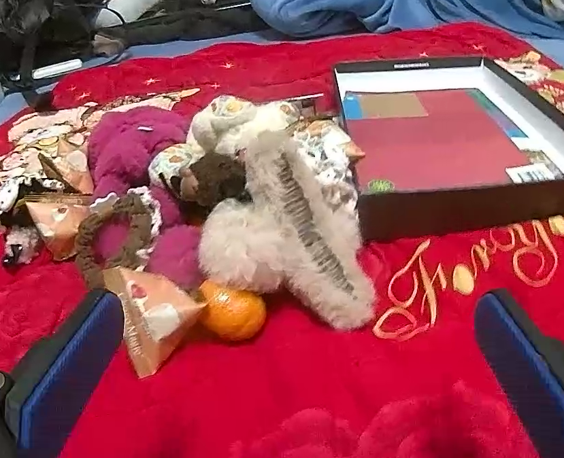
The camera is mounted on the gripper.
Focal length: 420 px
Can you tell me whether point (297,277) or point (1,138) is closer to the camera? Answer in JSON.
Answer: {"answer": "point (297,277)"}
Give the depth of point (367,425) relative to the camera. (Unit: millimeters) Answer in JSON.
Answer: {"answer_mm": 171}
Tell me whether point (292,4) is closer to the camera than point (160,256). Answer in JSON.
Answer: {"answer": false}
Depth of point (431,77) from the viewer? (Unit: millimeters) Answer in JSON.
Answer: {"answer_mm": 490}
